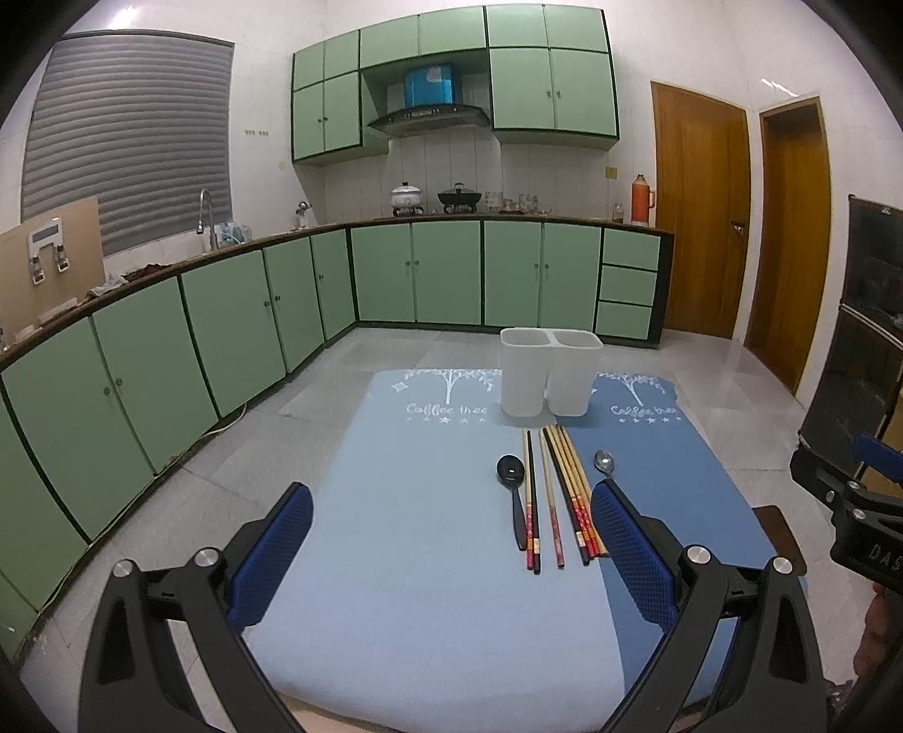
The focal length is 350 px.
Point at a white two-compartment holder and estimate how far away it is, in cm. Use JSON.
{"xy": [549, 371], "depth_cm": 50.4}
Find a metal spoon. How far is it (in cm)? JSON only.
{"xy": [604, 463], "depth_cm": 42.1}
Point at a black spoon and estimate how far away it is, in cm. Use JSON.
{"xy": [513, 483], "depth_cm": 40.6}
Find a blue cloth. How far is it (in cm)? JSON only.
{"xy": [429, 508], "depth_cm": 38.1}
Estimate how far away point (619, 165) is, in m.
1.936
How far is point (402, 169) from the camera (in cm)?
235.5
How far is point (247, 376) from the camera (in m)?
1.473
